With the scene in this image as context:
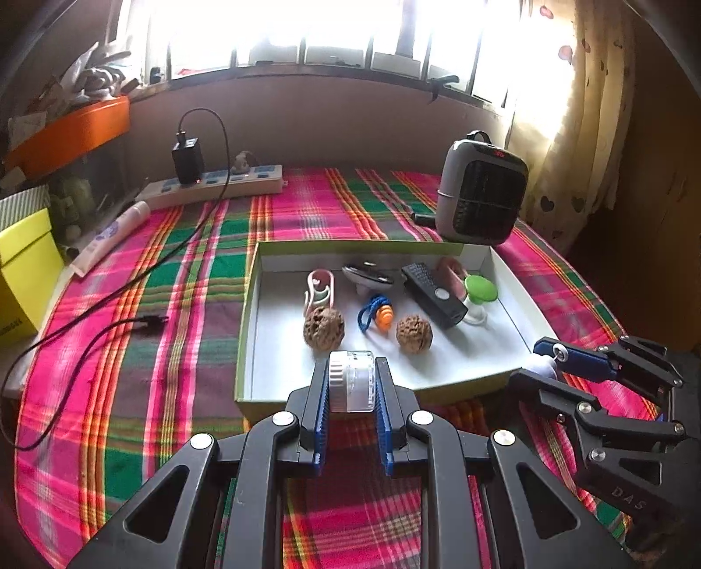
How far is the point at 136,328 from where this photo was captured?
0.181 m

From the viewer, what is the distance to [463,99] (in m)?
0.495

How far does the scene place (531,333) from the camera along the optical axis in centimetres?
20.8

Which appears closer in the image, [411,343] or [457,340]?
[411,343]

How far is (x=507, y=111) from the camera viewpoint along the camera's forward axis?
508mm

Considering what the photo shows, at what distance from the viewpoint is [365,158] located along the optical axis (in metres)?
0.538

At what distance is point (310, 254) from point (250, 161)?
11.69 inches

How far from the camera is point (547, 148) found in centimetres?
52.0

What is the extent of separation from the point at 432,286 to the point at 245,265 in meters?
0.177

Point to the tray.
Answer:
(252,307)

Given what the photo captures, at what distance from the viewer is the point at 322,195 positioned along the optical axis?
1.277 feet

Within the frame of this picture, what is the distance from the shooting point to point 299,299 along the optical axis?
22.5 cm

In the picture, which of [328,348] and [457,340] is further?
[457,340]

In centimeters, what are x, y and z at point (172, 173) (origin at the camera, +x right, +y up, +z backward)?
(-37.0, 25.8, -42.9)

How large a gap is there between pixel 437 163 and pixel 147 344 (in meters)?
0.671

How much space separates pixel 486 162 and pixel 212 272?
12.55 inches

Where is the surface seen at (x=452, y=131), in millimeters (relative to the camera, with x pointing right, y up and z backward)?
(249, 408, -537)

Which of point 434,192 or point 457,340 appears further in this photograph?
point 434,192
